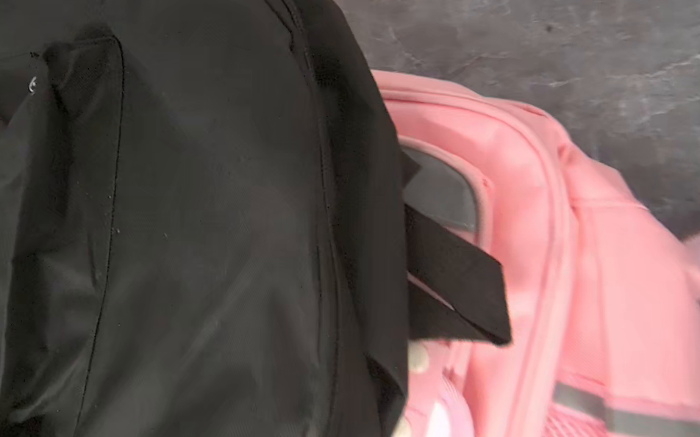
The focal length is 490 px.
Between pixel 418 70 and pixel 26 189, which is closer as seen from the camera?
pixel 26 189

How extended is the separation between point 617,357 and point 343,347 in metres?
0.12

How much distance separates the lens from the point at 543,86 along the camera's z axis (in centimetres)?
28.9

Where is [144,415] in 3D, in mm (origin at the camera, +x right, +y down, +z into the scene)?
(-93, 84, 211)

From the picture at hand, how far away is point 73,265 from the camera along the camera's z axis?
0.23 metres

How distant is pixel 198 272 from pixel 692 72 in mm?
245

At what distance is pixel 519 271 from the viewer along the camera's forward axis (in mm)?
229

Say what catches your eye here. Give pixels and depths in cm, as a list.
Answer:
- black strap (454, 275): 21.2 cm

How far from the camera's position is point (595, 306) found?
0.753 ft

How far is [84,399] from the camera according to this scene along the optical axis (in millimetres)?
223

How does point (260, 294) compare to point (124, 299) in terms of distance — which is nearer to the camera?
point (260, 294)

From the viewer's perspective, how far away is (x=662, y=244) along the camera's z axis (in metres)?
0.23

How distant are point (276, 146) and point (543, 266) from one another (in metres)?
0.12

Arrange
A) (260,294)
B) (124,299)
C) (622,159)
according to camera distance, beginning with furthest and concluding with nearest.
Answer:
(622,159) > (124,299) > (260,294)

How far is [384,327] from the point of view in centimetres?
18.6

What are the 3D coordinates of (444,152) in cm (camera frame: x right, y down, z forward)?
(3.9, -2.8, 23.9)

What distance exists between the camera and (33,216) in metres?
0.23

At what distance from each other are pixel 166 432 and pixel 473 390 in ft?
0.44
